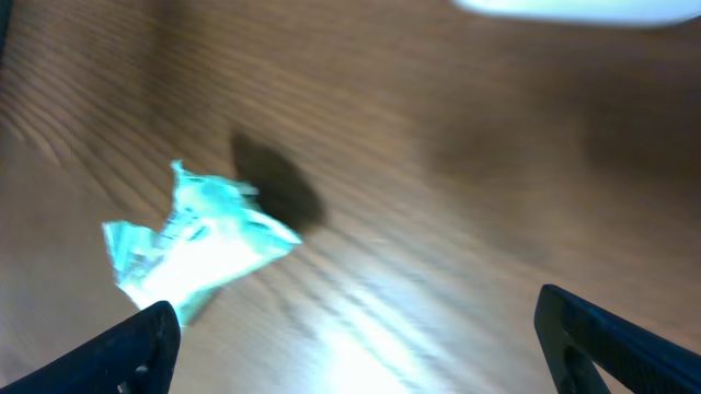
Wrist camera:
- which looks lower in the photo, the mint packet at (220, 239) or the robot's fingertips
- the robot's fingertips
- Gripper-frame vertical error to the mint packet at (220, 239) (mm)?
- down: 20 mm
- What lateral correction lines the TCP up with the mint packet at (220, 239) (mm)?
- left: 62 mm
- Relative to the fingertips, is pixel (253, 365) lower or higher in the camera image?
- lower
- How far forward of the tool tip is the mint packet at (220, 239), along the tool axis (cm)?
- ~8 cm
